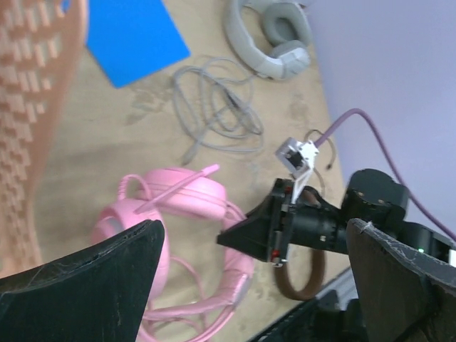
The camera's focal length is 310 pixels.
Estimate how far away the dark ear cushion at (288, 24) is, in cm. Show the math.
Physical size ≈ 10.2 cm
Edges: (261, 24), (308, 24)
Size in pixels = 308 - 261 = 47 px
Distance = focal length × physical size / size in pixels = 310 × 10.2 / 47 = 67.3 cm
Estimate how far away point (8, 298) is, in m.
0.061
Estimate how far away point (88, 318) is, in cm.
8.7
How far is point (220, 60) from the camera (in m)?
0.573
